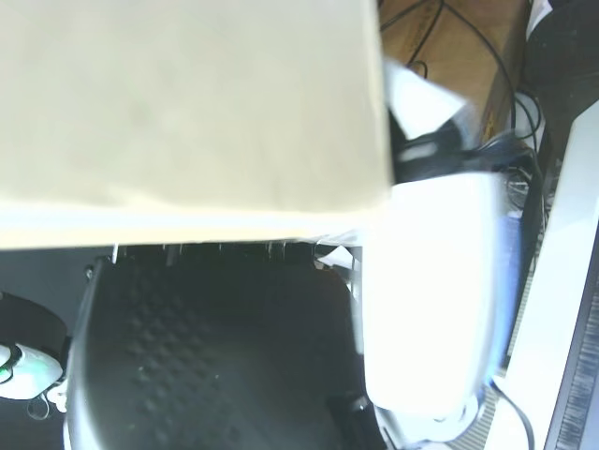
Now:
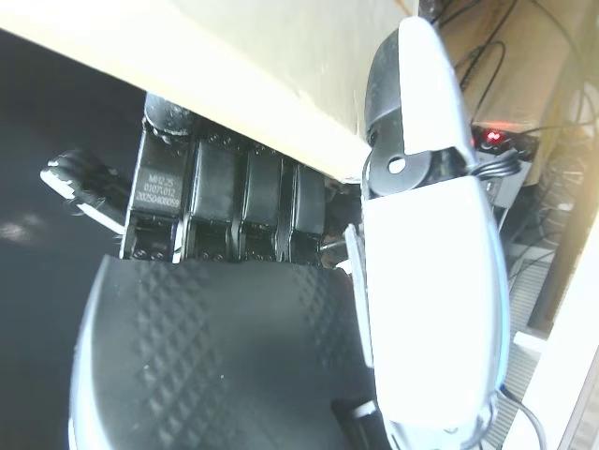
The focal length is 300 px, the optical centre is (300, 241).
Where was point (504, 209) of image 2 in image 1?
hidden
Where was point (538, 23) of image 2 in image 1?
[463, 38]
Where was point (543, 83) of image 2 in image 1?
[472, 105]
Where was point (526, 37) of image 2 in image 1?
[452, 53]
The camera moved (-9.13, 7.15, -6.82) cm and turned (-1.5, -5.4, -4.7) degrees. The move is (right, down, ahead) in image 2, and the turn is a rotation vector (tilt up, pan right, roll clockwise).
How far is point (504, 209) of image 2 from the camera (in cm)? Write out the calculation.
Same point in image 1: hidden, so can't triangulate
Estimated depth ≈ 61.6 cm
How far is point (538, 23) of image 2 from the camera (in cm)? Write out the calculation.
Same point in image 1: (463, 38)
Lens distortion: too large to triangulate
Estimated depth ≈ 48.0 cm
